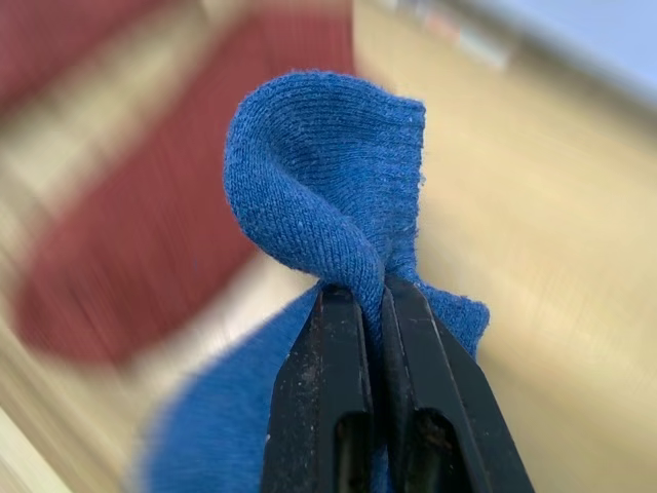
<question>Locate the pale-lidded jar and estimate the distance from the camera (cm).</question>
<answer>I can't answer that: there isn't a pale-lidded jar in the photo.</answer>
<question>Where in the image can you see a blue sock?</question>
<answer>(330, 185)</answer>
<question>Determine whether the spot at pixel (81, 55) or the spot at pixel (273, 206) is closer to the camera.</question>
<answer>The spot at pixel (273, 206), it seems.</answer>
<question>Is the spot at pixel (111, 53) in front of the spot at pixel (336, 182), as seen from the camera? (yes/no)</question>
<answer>no</answer>
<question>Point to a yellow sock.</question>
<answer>I can't tell, because I don't see any yellow sock.</answer>
